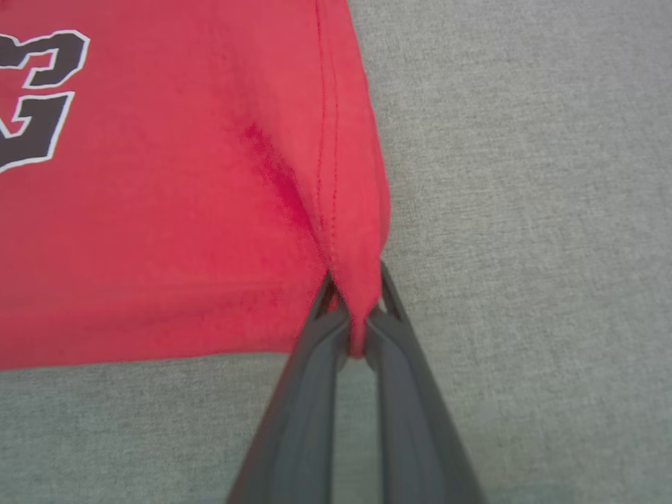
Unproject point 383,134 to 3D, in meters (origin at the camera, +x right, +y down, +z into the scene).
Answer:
(0.021, -0.053, 0.151)

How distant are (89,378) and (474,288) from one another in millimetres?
153

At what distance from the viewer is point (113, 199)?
14.4 cm

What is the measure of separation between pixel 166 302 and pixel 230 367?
3.4cm

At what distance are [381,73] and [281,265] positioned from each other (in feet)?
0.340

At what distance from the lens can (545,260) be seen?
0.131 metres

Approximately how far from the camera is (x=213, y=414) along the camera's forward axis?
12.7 cm

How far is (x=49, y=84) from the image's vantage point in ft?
0.536

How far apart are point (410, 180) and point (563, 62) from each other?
0.103 metres

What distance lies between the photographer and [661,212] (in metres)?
0.132

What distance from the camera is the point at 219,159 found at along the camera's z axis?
0.146 meters

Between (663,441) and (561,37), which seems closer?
(663,441)

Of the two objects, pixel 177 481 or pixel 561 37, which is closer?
pixel 177 481

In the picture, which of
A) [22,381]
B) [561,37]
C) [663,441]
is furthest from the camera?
[561,37]

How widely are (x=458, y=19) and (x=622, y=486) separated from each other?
8.49 inches

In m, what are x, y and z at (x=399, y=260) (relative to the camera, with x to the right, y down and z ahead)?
(0.025, 0.003, 0.135)

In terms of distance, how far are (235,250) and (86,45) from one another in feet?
0.443

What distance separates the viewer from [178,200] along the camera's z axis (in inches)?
5.61

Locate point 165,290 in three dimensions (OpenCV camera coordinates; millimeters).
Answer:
(-64, 15, 133)

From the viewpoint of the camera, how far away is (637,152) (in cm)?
14.0

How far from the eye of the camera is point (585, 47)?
159 mm

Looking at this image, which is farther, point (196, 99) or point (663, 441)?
point (196, 99)

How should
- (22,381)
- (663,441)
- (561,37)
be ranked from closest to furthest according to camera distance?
(663,441) → (22,381) → (561,37)
